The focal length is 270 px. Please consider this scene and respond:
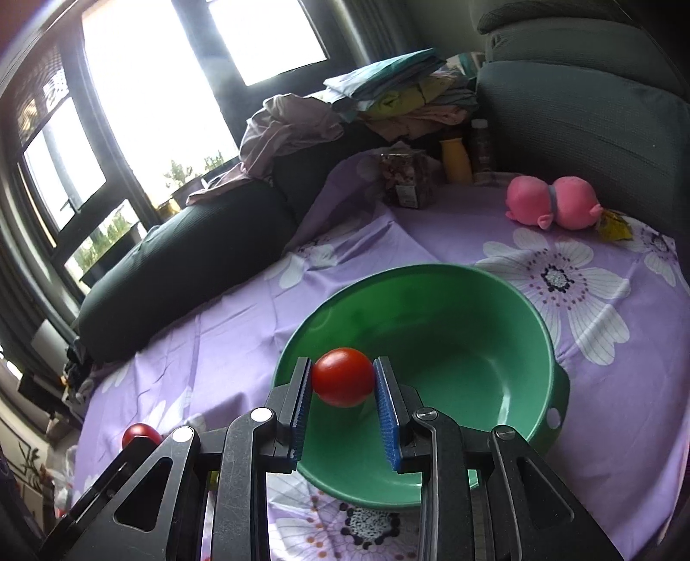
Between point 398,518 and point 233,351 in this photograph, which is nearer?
point 398,518

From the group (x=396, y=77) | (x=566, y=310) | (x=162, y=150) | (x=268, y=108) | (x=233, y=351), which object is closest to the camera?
(x=566, y=310)

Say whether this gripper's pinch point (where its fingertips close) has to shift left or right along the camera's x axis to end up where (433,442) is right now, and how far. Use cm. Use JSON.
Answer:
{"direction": "right", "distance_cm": 2.4}

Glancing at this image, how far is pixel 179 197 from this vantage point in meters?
1.068

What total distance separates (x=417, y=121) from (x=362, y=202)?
253 mm

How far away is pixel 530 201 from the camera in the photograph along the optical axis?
322 millimetres

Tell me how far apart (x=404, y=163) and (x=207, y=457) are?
526 mm

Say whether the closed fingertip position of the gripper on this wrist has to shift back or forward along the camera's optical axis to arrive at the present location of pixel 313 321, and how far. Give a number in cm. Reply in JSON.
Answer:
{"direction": "forward", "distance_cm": 10.8}

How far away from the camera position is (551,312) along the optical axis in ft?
0.746

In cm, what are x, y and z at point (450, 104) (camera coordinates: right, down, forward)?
(25.6, -46.2, 48.0)

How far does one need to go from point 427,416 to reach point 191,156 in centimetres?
140.0

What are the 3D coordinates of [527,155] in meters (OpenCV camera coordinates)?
(0.402, -0.311, 0.421)

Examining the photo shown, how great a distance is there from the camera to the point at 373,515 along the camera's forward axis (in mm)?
149

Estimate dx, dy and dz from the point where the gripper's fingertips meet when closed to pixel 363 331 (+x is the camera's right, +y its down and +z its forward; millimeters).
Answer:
(17, -2, 127)

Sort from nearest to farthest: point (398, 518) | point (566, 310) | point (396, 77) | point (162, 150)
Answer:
1. point (398, 518)
2. point (566, 310)
3. point (396, 77)
4. point (162, 150)

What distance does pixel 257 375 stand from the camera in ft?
1.014

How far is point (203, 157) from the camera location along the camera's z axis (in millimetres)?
1034

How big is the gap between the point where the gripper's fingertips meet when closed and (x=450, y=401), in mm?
121

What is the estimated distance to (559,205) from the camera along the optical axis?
29.6 centimetres

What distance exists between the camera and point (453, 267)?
0.216 m

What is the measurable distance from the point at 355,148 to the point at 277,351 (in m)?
0.476

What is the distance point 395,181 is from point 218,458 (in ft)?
1.763

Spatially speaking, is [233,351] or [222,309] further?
[222,309]

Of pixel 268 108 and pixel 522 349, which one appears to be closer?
pixel 522 349

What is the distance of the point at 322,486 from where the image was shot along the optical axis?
0.120 meters

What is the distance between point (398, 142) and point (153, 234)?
0.655 metres

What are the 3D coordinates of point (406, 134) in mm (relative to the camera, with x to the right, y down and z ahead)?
(148, -380, 532)
